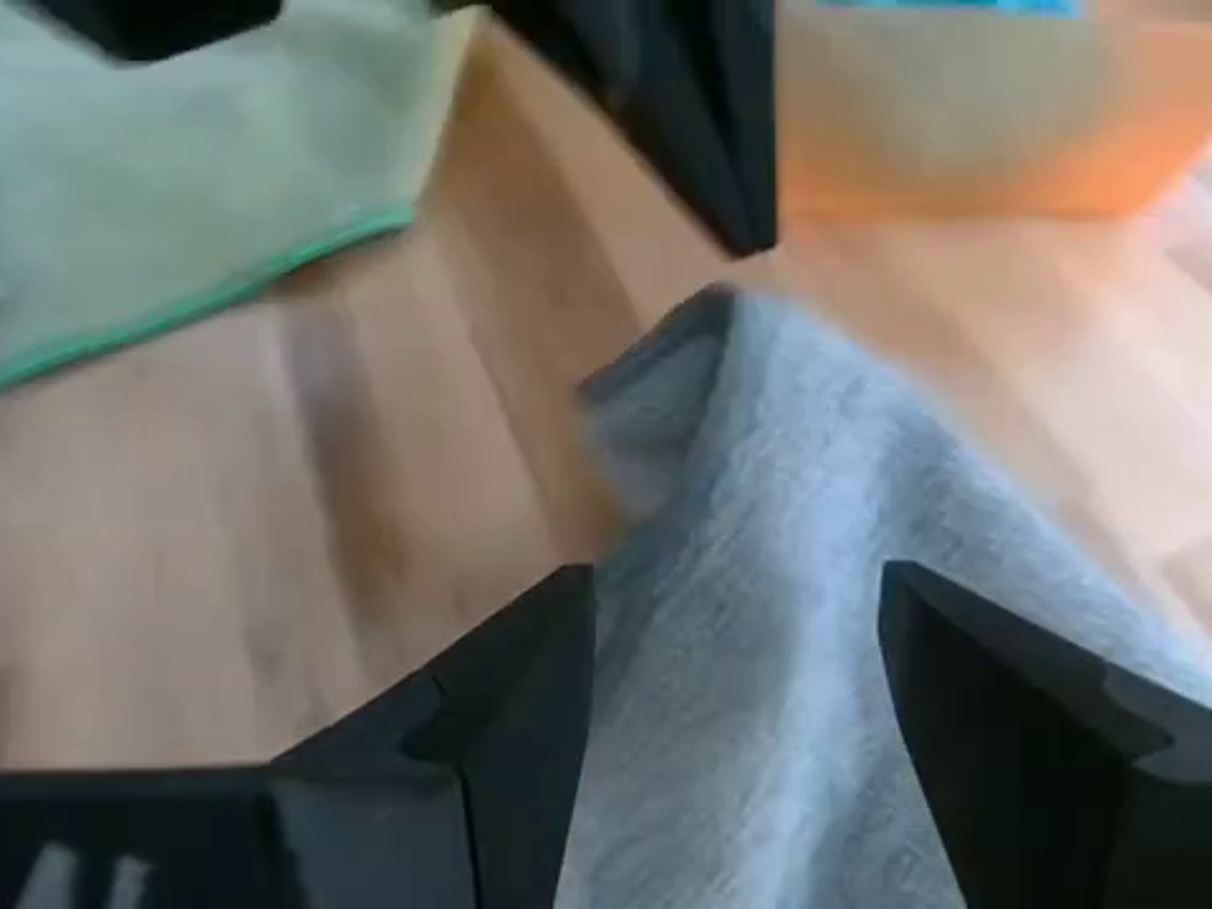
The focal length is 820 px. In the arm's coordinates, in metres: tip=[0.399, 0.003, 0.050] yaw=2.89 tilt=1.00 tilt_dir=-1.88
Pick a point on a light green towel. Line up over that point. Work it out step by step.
Light green towel: at (162, 178)
Spot straight below the gripper: (689, 743)
Offset right in the picture ~ -0.146 m
Offset up in the picture ~ 0.142 m
Picture right, in the arm's axes = (cos(yaw), sin(yaw)) = (cos(2.89), sin(2.89)) = (-0.969, 0.249)
Picture up, in the arm's axes = (-sin(yaw), cos(yaw)) = (-0.249, -0.969)
Move = offset right * picture right + offset up * picture up = -0.146 * (-0.969, 0.249) + 0.142 * (-0.249, -0.969) = (0.106, -0.174) m
Target = tip + move = (0.399, 0.003) + (0.106, -0.174) = (0.505, -0.171) m
Length of the move = sqrt(0.106**2 + (-0.174)**2) = 0.204 m
Lined up before the move (within 0.02 m)? 0.204 >= 0.02, so no
